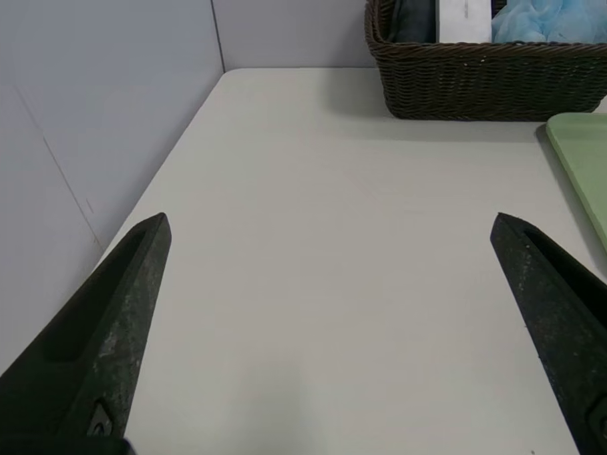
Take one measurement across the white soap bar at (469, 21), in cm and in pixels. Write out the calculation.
Real size ~ 6.2 cm
Edges: (437, 21), (491, 21)
Size in the image = 491 - 437 = 54 px
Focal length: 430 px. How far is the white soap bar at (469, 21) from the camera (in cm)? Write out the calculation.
Distance from the camera = focal length * real size / size in the image = 430 * 6.2 / 54 = 49.4 cm
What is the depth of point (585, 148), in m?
0.448
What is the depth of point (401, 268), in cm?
35.2
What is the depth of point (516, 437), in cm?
25.2
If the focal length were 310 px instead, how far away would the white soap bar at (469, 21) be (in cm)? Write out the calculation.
Distance from the camera = focal length * real size / size in the image = 310 * 6.2 / 54 = 35.6 cm
